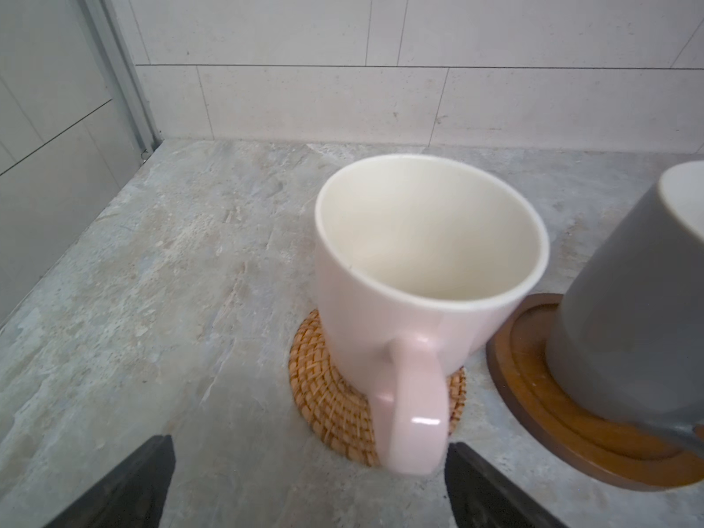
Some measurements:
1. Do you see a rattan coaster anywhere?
Yes
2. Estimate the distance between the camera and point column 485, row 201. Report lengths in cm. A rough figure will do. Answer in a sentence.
In this image, the depth of point column 485, row 201 is roughly 13 cm.
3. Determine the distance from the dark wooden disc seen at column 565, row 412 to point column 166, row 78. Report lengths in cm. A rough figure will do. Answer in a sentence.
Point column 166, row 78 lies at a distance from the dark wooden disc seen at column 565, row 412 of about 51 cm.
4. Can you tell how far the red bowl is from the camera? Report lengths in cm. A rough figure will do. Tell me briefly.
No red bowl in view, so I can't say.
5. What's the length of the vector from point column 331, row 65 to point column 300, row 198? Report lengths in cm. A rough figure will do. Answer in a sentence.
The actual distance between point column 331, row 65 and point column 300, row 198 is close to 17 cm.
